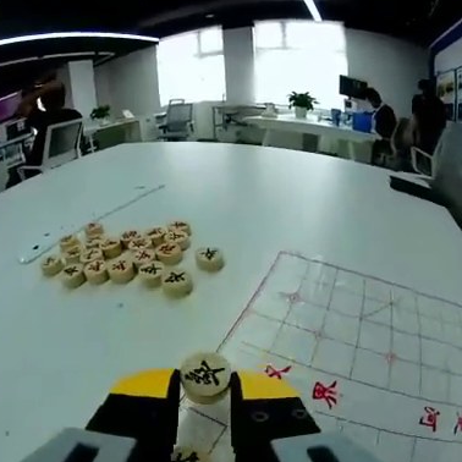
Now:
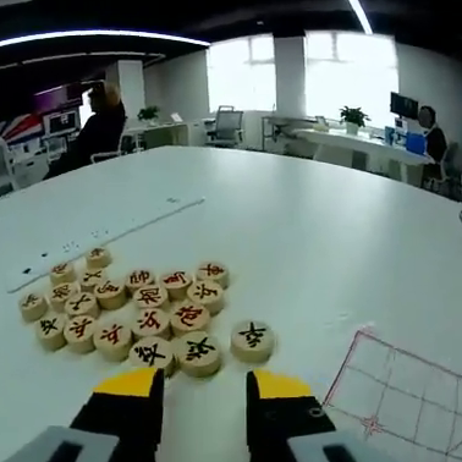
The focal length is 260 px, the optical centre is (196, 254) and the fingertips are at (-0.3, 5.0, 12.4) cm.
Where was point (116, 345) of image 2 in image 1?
[124, 271]
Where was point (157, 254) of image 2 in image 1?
[138, 222]
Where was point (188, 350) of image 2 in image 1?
[169, 274]
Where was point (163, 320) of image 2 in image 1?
[151, 253]
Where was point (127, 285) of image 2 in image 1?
[122, 240]
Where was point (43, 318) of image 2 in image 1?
[64, 268]
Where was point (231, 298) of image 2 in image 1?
[194, 241]
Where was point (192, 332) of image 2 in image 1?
[171, 259]
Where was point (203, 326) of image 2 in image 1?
[177, 255]
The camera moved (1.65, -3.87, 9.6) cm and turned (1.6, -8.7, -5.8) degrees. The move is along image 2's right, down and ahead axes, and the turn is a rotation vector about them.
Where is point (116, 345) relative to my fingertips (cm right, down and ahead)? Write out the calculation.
Match in image 1: (124, 271)
Lens distortion: too large to triangulate
Depth ≈ 14.7 cm
Right of the camera ≈ -4.9 cm
Down from the camera ≈ 5.6 cm
Offset = (right, down, depth) - fingertips = (-4.9, 5.6, 14.7) - (-0.3, 5.0, 12.4) = (-4.6, 0.6, 2.3) cm
Between the fingers? no
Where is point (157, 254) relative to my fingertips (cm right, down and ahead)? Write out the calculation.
Match in image 1: (138, 222)
Lens distortion: small
Corrected for the turn = (138, 222) rotated by (-1.6, 8.7, 5.8) degrees = (181, 226)
Shift in y = 226 - 254 = -28 px
Pixels from centre = 226 - 254 = -28 px
Depth = (focal length × move down - pixels from centre × move ahead) / shift = (260 × (-3.87) - (-28) × 9.6) / (-28) = (-1006.2 - (-268.8)) / (-28) = -737.4 / (-28) = 26.3 cm
Right of the camera = (x - centre x) × depth / focal length = (157 - 196) × 26.3 / 260 = -3.9 cm
Down from the camera = (y - centre y) × depth / focal length = (254 - 254) × 26.3 / 260 = 0.0 cm
Offset = (right, down, depth) - fingertips = (-3.9, 0.0, 26.3) - (-0.3, 5.0, 12.4) = (-3.6, -5.0, 13.9) cm
Between the fingers? no
